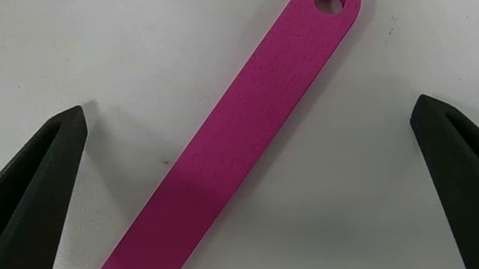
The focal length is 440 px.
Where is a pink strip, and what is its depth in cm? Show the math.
Pixel: (238, 130)
Edges: (185, 148), (238, 186)
Size in pixels = sqrt((238 - 185)^2 + (186 - 148)^2) = 65 px
True size: about 1.7 cm
Distance = focal length * true size / size in pixels = 440 * 1.7 / 65 = 11.5 cm
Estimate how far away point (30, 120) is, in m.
0.130
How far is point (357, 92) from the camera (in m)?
0.124
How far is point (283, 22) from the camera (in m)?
0.121
